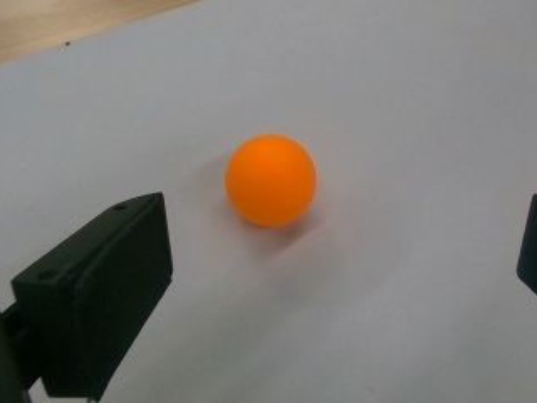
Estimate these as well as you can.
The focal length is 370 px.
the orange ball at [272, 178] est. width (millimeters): 39
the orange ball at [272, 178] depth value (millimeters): 149
